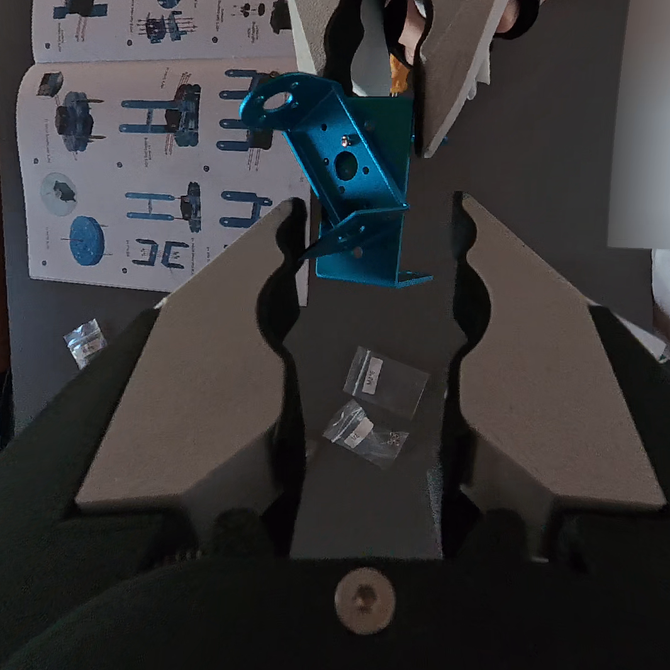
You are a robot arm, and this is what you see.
The scene depth at pixel (553, 372) is 7.9 centimetres.
Pixel (435, 428) lies at roughly 41.9 centimetres from the camera.
The estimated depth of pixel (238, 567) from the camera is 5.9 centimetres.
Looking at pixel (273, 91) and pixel (191, 463), the one further back is pixel (273, 91).
Looking at pixel (607, 394) and pixel (73, 343), what sits nearer the lens is pixel (607, 394).
